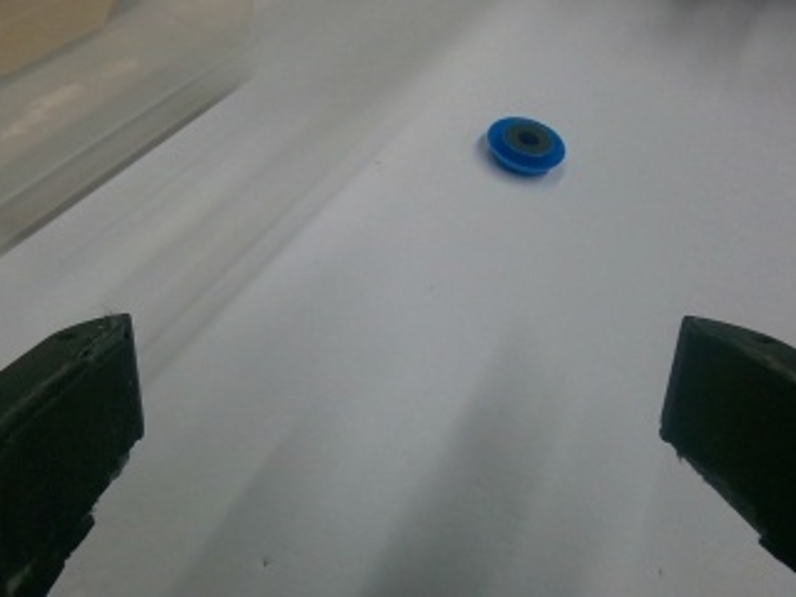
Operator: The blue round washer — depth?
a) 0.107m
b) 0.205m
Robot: b)
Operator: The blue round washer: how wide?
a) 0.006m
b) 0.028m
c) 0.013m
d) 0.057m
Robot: b)
